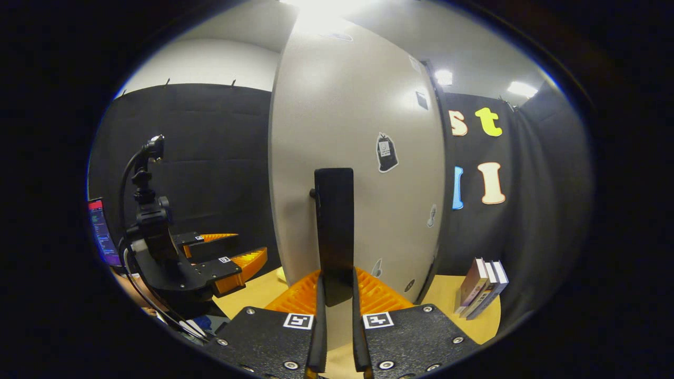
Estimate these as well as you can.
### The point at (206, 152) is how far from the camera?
19.5 inches.

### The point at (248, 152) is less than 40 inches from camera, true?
Yes.

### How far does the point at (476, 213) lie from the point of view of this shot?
25.7 inches.

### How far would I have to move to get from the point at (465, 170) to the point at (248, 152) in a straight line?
43.4 inches.

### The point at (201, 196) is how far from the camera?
19.7 inches.

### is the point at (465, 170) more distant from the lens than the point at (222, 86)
Yes.

